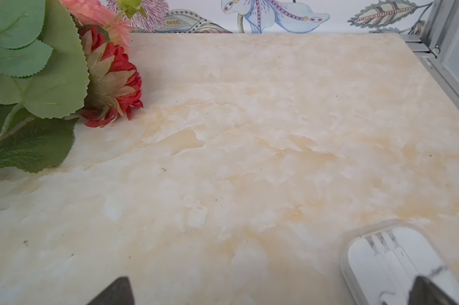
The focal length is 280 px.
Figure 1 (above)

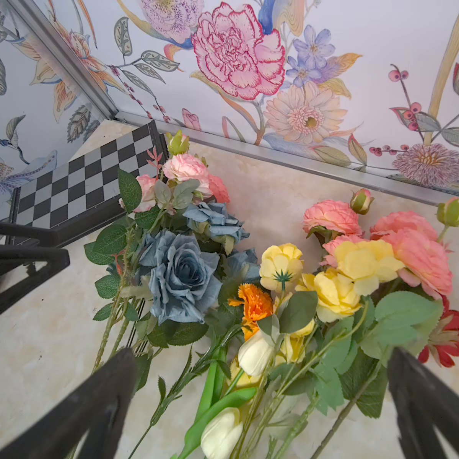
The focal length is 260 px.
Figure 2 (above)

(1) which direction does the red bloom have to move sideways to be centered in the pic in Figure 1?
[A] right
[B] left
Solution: A
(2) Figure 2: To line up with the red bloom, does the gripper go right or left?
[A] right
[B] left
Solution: A
